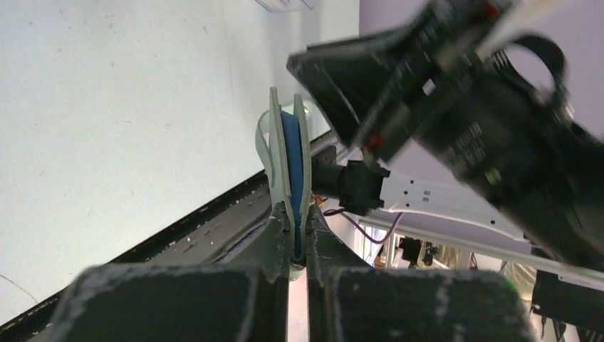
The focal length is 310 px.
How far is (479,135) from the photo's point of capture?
15.0 cm

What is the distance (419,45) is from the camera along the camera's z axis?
0.141 m

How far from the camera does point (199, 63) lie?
315 mm

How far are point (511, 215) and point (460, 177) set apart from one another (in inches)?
1.24

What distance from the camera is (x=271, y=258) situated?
82 mm

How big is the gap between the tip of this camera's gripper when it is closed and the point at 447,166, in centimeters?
8.7

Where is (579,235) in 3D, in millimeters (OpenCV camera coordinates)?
(130, 30, 144)

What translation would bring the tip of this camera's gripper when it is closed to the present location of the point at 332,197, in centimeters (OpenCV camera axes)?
(5.1, 2.7, 39.4)

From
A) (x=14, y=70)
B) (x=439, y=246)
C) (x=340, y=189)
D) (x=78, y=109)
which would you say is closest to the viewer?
(x=14, y=70)

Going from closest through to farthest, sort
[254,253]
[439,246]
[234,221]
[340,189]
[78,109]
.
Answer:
1. [254,253]
2. [78,109]
3. [234,221]
4. [340,189]
5. [439,246]

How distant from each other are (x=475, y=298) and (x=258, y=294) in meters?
0.024

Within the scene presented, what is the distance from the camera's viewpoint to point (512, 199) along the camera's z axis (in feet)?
0.506

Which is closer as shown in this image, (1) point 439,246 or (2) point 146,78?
(2) point 146,78

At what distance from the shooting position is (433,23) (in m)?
0.130

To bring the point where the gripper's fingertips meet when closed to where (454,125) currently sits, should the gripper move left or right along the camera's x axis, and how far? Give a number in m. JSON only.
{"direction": "right", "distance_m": 0.077}

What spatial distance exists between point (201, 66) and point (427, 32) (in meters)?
0.249

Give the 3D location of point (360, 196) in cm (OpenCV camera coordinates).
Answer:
(8.9, 4.0, 49.0)

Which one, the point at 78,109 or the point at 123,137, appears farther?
the point at 123,137

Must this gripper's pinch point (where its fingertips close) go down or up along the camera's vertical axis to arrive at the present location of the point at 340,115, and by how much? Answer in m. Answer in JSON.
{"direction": "up", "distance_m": 0.057}

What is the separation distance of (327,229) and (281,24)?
0.393m

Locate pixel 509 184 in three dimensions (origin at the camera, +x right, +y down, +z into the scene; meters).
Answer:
(0.102, 0.006, 0.151)

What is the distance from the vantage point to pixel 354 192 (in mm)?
496

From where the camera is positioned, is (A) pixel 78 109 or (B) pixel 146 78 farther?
(B) pixel 146 78

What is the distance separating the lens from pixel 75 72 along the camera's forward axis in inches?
8.65

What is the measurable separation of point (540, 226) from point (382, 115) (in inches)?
3.84

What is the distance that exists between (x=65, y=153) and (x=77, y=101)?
0.039 m

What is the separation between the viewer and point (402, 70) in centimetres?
15.2
